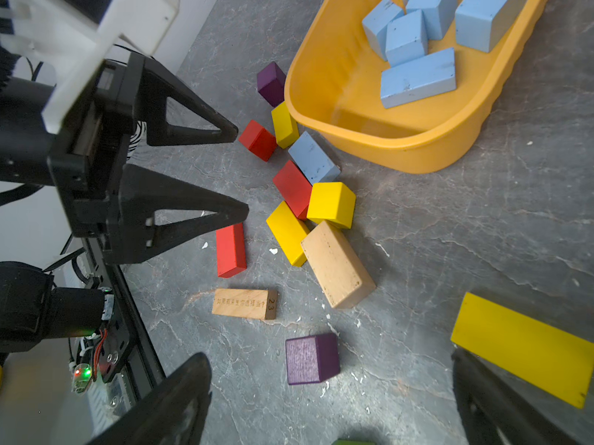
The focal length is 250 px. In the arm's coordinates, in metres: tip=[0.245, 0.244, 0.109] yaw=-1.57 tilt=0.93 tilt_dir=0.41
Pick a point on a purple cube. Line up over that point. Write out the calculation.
Purple cube: pixel (312, 353)
Going straight down, the gripper lands at: (398, 345)
Error right in the image ≈ -0.054 m
Error up in the image ≈ -0.005 m
Image right, in the arm's axes = (cos(yaw), sin(yaw)) = (cos(-1.57), sin(-1.57)) = (0.001, -1.000)
Image up, in the arm's axes = (-sin(yaw), cos(yaw)) = (1.000, 0.001)
Move = error right × image right + error up × image up = -0.054 × (0.001, -1.000) + (-0.005) × (1.000, 0.001) = (-0.005, 0.054) m
Goal = tip + move = (0.245, 0.244) + (-0.005, 0.054) = (0.240, 0.298) m
Distance to move = √((-0.005)² + 0.054²) = 0.054 m
Already lined up (within 0.02 m)? 0.054 ≥ 0.02, so no
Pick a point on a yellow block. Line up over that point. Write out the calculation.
Yellow block: pixel (539, 353)
Going straight down, the gripper lands at: (398, 345)
Error right in the image ≈ 0.078 m
Error up in the image ≈ 0.000 m
Image right, in the arm's axes = (cos(yaw), sin(yaw)) = (cos(-1.57), sin(-1.57)) = (0.001, -1.000)
Image up, in the arm's axes = (-sin(yaw), cos(yaw)) = (1.000, 0.001)
Move = error right × image right + error up × image up = 0.078 × (0.001, -1.000) + 0.000 × (1.000, 0.001) = (0.000, -0.078) m
Goal = tip + move = (0.245, 0.244) + (0.000, -0.078) = (0.245, 0.166) m
Distance to move = √(0.000² + (-0.078)²) = 0.078 m
Already lined up (within 0.02 m)? 0.078 ≥ 0.02, so no
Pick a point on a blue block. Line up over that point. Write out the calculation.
Blue block: pixel (423, 78)
Going straight down, the gripper lands at: (398, 345)
Error right in the image ≈ 0.044 m
Error up in the image ≈ 0.191 m
Image right, in the arm's axes = (cos(yaw), sin(yaw)) = (cos(-1.57), sin(-1.57)) = (0.001, -1.000)
Image up, in the arm's axes = (-sin(yaw), cos(yaw)) = (1.000, 0.001)
Move = error right × image right + error up × image up = 0.044 × (0.001, -1.000) + 0.191 × (1.000, 0.001) = (0.191, -0.044) m
Goal = tip + move = (0.245, 0.244) + (0.191, -0.044) = (0.436, 0.200) m
Distance to move = √(0.191² + (-0.044)²) = 0.196 m
Already lined up (within 0.02 m)? 0.196 ≥ 0.02, so no
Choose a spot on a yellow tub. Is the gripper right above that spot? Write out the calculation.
Yellow tub: pixel (430, 141)
Going straight down, the gripper lands at: (398, 345)
Error right in the image ≈ 0.045 m
Error up in the image ≈ 0.103 m
Image right, in the arm's axes = (cos(yaw), sin(yaw)) = (cos(-1.57), sin(-1.57)) = (0.001, -1.000)
Image up, in the arm's axes = (-sin(yaw), cos(yaw)) = (1.000, 0.001)
Move = error right × image right + error up × image up = 0.045 × (0.001, -1.000) + 0.103 × (1.000, 0.001) = (0.103, -0.045) m
Goal = tip + move = (0.245, 0.244) + (0.103, -0.045) = (0.348, 0.199) m
Distance to move = √(0.103² + (-0.045)²) = 0.112 m
Lined up (within 0.02 m)? 0.112 ≥ 0.02, so no
